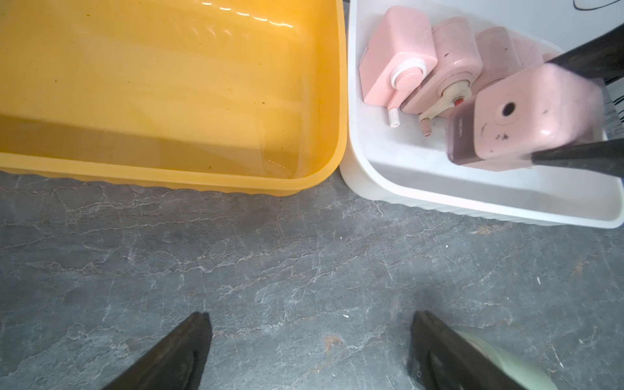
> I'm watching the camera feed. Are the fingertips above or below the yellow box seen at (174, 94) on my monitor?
Below
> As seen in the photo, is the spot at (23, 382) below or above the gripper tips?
Below
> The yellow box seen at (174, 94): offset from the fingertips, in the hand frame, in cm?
14.2 centimetres to the left, 7.5 centimetres up, 18.6 centimetres forward
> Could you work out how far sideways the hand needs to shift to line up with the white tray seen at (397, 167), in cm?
11.0 centimetres to the right
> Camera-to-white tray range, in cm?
About 27.4 centimetres
